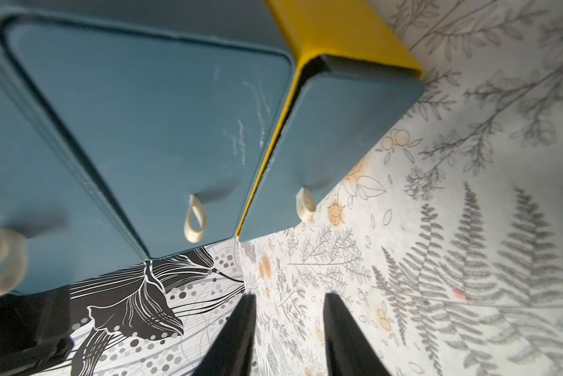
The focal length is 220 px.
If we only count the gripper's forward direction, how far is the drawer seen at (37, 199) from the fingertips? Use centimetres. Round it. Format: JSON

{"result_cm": 1}

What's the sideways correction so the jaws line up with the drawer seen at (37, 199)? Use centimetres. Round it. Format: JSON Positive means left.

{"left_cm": 10}

